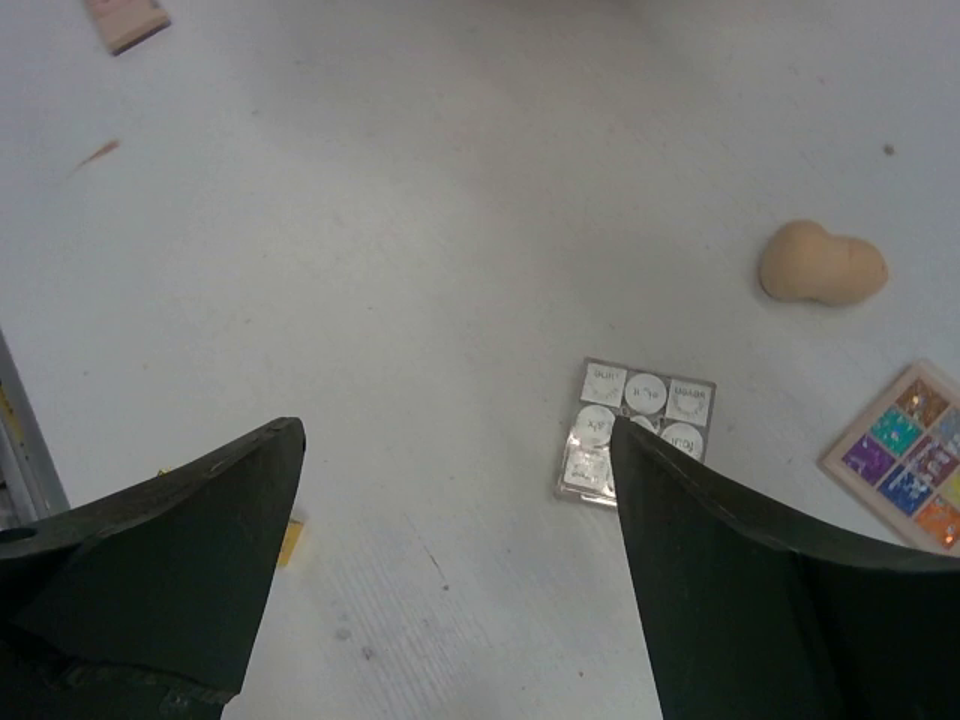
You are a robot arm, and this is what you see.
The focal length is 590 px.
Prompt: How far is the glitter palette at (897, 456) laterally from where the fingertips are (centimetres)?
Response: 19.1 cm to the right

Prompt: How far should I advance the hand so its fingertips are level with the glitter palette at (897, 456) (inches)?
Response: 2.0 in

